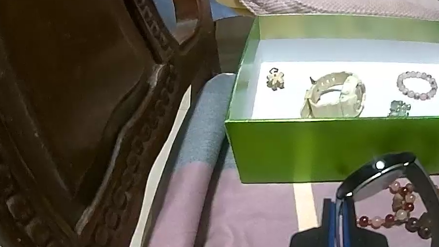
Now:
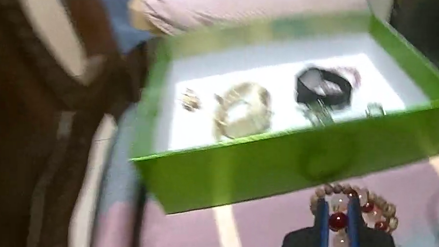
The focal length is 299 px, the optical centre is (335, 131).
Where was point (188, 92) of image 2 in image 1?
[275, 71]
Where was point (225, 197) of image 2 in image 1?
[305, 175]
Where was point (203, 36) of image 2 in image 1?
[296, 21]
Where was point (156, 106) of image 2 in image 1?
[247, 78]
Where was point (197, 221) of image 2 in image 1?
[274, 194]
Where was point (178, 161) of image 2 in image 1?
[275, 129]
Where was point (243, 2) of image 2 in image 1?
out of view
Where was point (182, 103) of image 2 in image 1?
[266, 81]
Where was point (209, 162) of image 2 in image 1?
[306, 135]
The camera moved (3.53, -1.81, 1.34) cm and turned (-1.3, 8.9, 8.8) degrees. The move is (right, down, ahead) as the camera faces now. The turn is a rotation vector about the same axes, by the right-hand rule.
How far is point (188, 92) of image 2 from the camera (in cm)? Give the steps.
Match in image 1: (275, 71)
Lens distortion: too large to triangulate
Depth: about 32.3 cm
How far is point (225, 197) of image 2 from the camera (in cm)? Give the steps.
Match in image 1: (305, 175)
Lens distortion: too large to triangulate
Depth: about 23.0 cm
